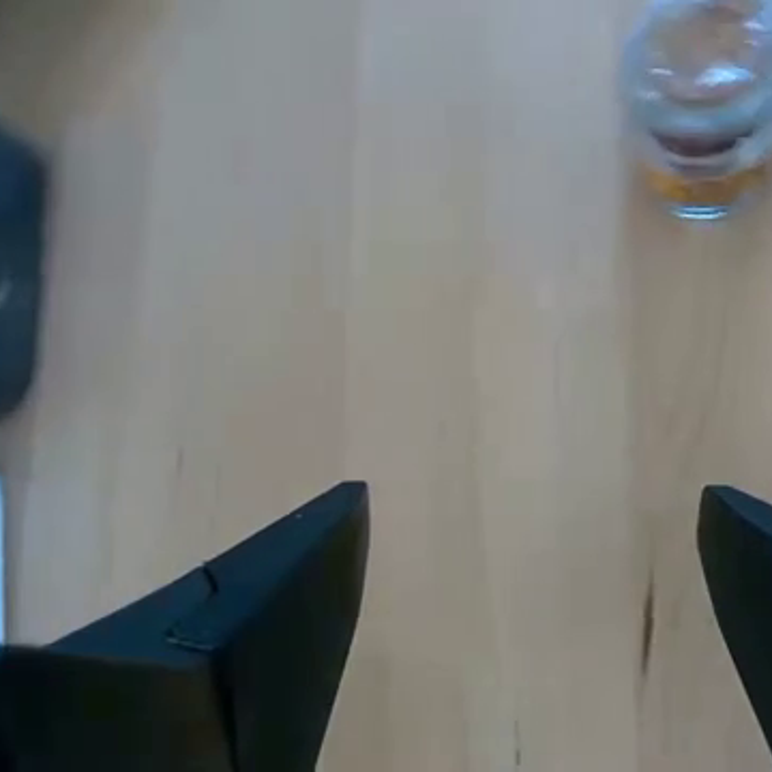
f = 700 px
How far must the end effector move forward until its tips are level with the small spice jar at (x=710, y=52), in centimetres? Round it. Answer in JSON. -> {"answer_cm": 7}
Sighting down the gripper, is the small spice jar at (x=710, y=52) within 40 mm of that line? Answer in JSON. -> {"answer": false}
